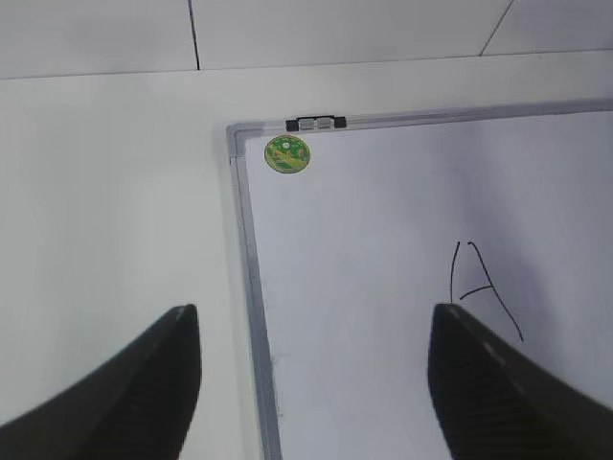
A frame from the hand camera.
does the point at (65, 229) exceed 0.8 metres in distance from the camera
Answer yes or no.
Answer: no
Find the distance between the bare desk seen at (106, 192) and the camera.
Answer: 52.4 centimetres
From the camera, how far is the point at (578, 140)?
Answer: 62.1 centimetres
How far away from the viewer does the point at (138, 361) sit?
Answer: 8.8 centimetres
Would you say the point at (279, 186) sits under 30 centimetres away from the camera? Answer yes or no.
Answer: no
